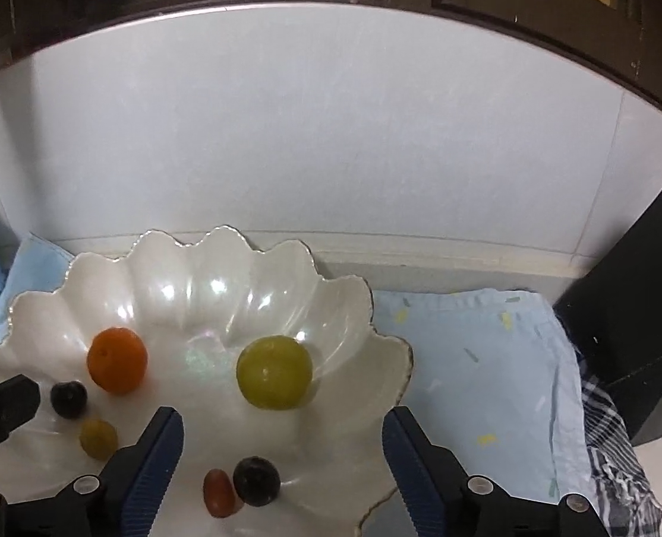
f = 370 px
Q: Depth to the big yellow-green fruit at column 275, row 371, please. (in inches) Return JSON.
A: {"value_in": 8.1}
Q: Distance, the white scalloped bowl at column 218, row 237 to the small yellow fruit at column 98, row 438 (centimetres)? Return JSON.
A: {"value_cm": 17.9}
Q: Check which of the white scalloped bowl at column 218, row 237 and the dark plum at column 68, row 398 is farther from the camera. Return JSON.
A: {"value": "white scalloped bowl"}
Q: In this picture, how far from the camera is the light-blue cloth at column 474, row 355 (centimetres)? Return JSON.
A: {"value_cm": 27.0}
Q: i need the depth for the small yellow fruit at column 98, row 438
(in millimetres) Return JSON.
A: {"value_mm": 170}
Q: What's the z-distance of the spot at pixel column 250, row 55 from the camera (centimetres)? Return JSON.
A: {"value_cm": 21.9}
